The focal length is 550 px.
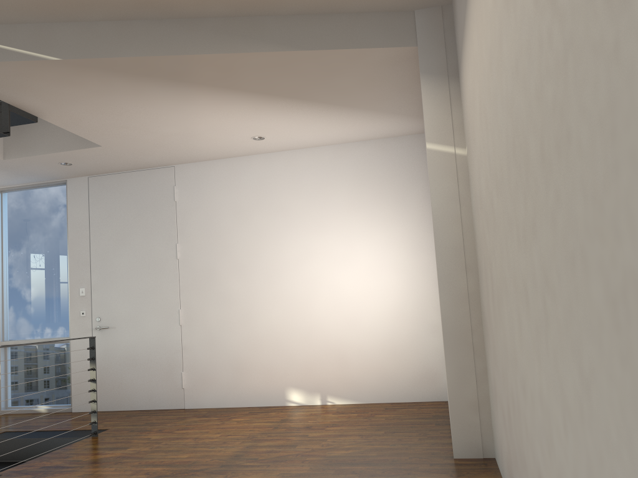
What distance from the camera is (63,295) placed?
5282 mm

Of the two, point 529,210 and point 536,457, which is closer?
point 529,210

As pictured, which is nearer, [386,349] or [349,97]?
[349,97]

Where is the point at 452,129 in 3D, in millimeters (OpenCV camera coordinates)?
(713, -664, 2948)

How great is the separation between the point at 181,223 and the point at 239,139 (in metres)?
1.04

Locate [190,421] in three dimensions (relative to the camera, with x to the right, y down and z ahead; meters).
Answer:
(-0.99, 1.30, 4.26)

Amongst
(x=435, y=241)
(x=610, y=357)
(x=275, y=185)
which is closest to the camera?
(x=610, y=357)

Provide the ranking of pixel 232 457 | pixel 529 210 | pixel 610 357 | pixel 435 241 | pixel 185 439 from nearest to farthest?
pixel 610 357
pixel 529 210
pixel 435 241
pixel 232 457
pixel 185 439

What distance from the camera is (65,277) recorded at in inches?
208

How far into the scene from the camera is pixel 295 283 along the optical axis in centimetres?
475

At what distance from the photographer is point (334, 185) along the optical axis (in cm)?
474

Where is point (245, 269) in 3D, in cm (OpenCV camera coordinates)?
(-64, 14, 485)

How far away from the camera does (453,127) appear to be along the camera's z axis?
9.69ft

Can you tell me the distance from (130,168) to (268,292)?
1.75m

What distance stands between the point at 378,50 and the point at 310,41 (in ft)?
1.24

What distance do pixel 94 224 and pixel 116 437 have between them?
2.17m

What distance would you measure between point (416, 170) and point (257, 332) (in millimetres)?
1935

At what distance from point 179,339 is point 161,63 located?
2648 millimetres

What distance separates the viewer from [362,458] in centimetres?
293

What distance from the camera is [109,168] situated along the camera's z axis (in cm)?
504

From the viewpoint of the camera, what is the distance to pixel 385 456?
115 inches

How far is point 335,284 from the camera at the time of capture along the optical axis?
4670 mm

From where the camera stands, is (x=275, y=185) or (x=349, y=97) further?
(x=275, y=185)
